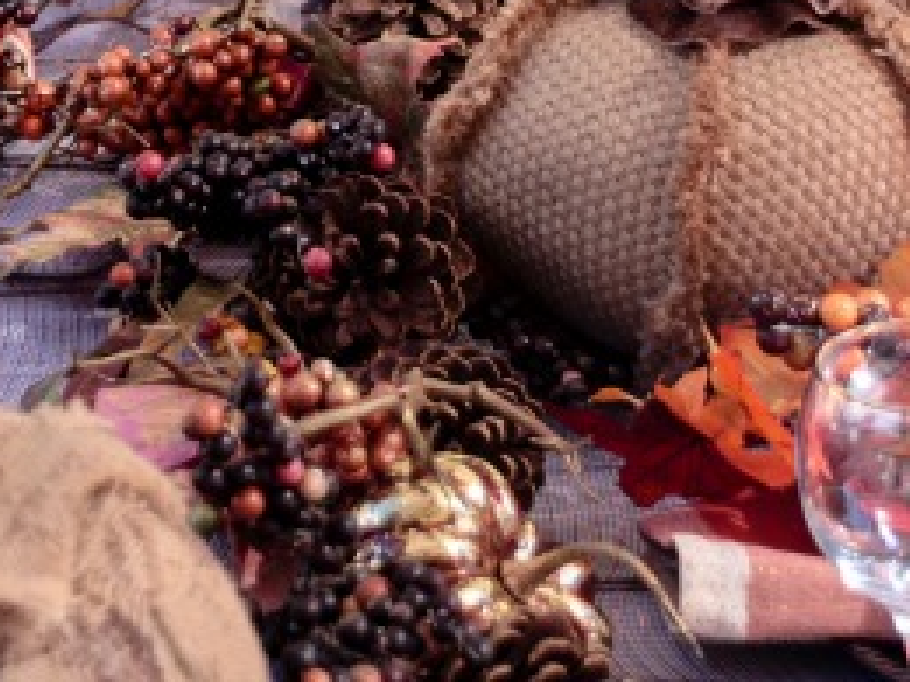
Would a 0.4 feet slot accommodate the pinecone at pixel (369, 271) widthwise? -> Yep
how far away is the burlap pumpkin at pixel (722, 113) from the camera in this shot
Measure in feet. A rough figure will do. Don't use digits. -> Five feet
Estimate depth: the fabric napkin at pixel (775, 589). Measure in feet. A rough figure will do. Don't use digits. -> Four feet
